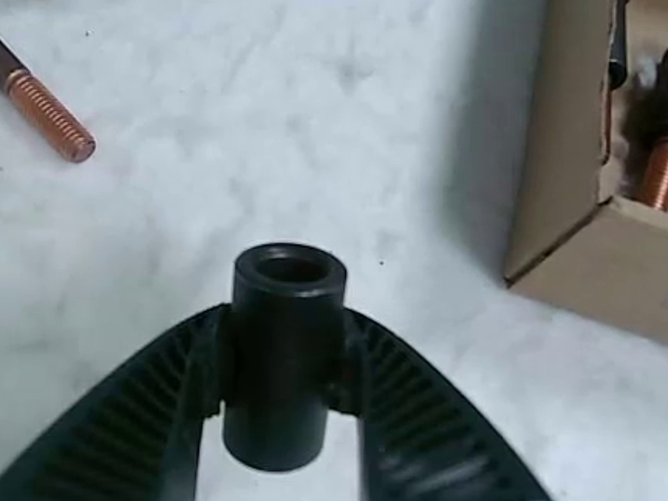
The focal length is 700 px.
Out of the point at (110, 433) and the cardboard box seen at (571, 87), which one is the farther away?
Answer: the cardboard box seen at (571, 87)
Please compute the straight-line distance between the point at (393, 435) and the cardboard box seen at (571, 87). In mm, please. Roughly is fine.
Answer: approximately 137 mm
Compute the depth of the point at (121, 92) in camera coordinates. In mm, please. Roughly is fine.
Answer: approximately 205 mm
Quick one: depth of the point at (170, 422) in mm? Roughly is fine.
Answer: approximately 101 mm
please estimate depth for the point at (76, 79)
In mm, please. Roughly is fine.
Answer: approximately 205 mm
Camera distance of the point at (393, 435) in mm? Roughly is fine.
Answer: approximately 98 mm
